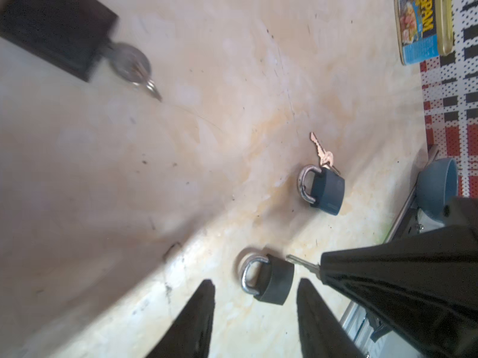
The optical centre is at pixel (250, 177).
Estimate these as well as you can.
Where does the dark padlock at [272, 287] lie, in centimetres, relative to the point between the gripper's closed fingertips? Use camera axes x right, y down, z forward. 1.4, 2.7, 5.8
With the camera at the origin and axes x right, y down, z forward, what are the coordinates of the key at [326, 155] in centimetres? 7.2, -2.0, 20.6
